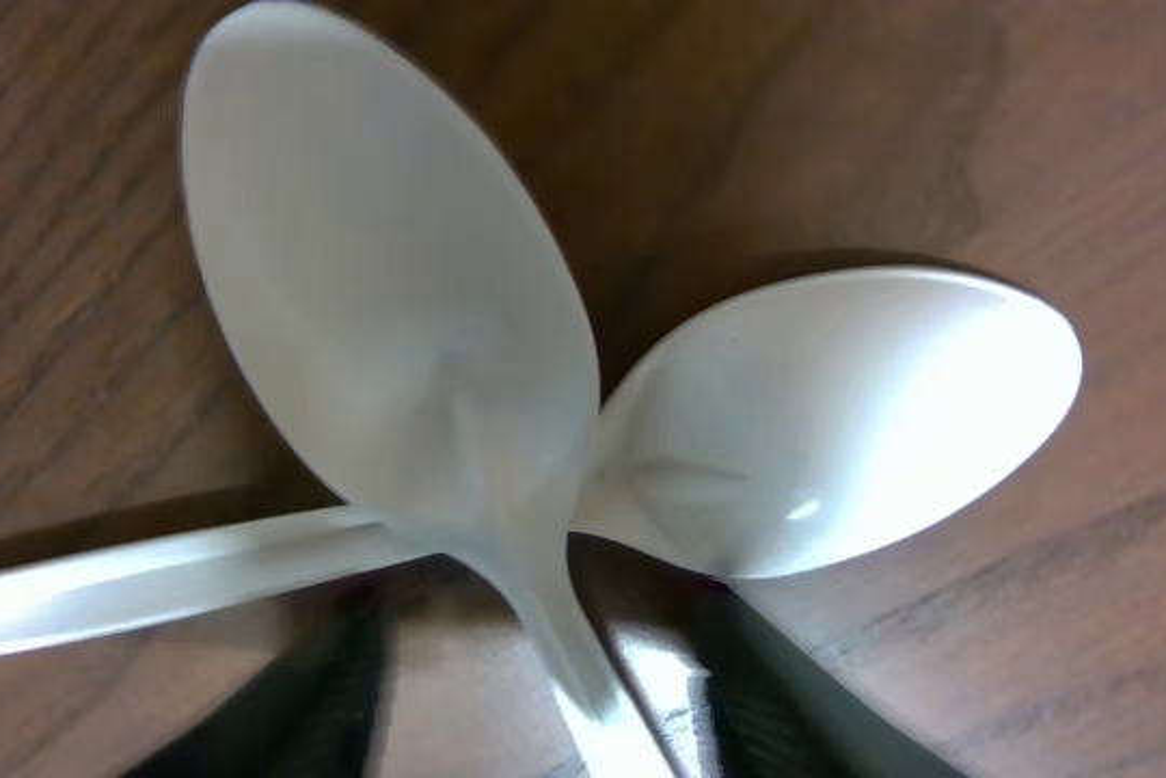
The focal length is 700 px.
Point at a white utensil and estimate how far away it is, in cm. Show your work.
Pixel: (394, 294)
Endpoints: (317, 470), (585, 316)
Apparent size = sqrt((585 - 317)**2 + (470 - 316)**2) = 309 px
Real size ~ 3.5 cm
Distance from the camera = focal length * real size / apparent size = 700 * 3.5 / 309 = 7.9 cm
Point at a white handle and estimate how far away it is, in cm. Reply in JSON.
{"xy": [139, 584], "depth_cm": 8.6}
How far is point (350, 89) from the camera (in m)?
0.071
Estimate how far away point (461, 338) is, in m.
0.077
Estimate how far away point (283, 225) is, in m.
0.074
